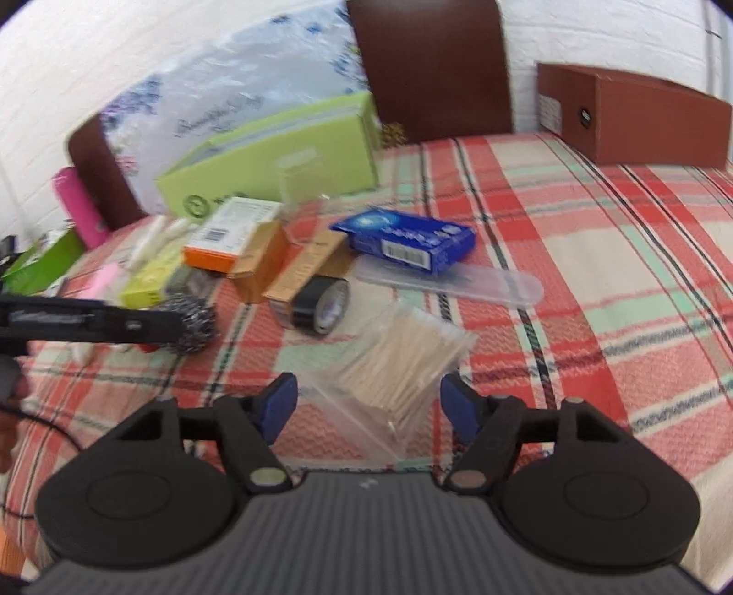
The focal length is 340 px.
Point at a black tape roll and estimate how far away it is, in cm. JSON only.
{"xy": [321, 302], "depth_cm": 21.8}
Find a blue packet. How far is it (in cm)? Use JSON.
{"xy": [426, 244], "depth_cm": 23.1}
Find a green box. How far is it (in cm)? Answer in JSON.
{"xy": [301, 154], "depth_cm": 28.9}
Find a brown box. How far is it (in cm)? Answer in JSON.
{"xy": [255, 269], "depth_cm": 25.9}
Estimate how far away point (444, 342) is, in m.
0.203
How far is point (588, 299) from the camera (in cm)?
19.8
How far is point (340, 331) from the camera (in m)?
0.230
